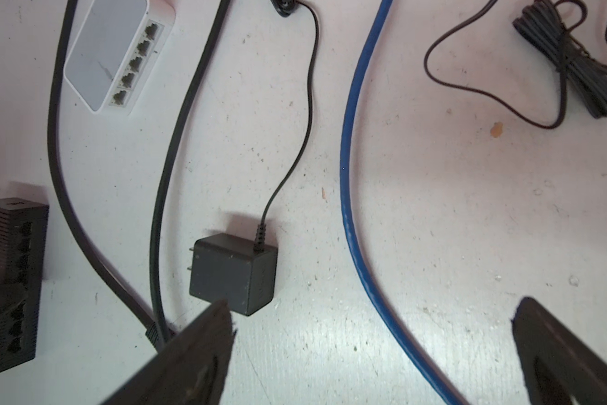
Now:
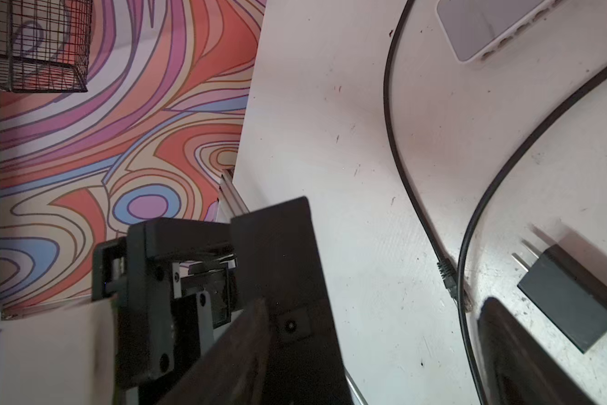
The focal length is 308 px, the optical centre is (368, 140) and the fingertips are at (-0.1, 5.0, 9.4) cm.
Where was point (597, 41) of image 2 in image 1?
[191, 54]
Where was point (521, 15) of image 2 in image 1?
[124, 52]
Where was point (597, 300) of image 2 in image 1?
[245, 259]
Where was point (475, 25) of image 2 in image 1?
[97, 75]
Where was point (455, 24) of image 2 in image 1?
[82, 80]
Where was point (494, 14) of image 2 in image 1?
[106, 59]
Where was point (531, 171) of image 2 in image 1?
[189, 181]
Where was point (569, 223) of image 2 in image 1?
[226, 208]
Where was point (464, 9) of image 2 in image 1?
[85, 64]
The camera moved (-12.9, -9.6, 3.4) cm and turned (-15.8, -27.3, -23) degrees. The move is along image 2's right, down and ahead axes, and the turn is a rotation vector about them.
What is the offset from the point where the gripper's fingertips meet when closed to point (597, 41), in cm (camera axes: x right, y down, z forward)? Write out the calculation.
In image 1: (191, 54)
Lens distortion: small
With the camera's turn undone = (191, 54) rotated by (15.8, 27.3, 23) degrees = (403, -67)
Parallax in x = 403 − 597 = -194 px
Pixels from centre = 403 − 368 = 35 px
Depth = (focal length × move right − pixels from centre × move ahead) / parallax = (308 × (-12.9) − 35 × 3.4) / (-194) = (-3973.2 − 119) / (-194) = -4092.2 / (-194) = 21.1 cm
Right of the camera ≈ 15.7 cm
Down from the camera ≈ -6.3 cm
From the fingertips = (right, down, depth) − fingertips = (15.7, -6.3, 21.1) − (-0.1, 5.0, 9.4) = (15.8, -11.3, 11.7) cm
Between the fingers? no
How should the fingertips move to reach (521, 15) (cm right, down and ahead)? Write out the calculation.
In image 1: (124, 52)
Lens distortion: small
With the camera's turn undone = (124, 52) rotated by (15.8, 27.3, 23) degrees = (350, -80)
Parallax in x = 350 − 521 = -171 px
Pixels from centre = 350 − 368 = -18 px
Depth = (focal length × move right − pixels from centre × move ahead) / parallax = (308 × (-12.9) − (-18) × 3.4) / (-171) = (-3973.2 − (-61.2)) / (-171) = -3912 / (-171) = 22.9 cm
Right of the camera ≈ 11.4 cm
Down from the camera ≈ -8.7 cm
From the fingertips = (right, down, depth) − fingertips = (11.4, -8.7, 22.9) − (-0.1, 5.0, 9.4) = (11.5, -13.7, 13.5) cm
Between the fingers? no
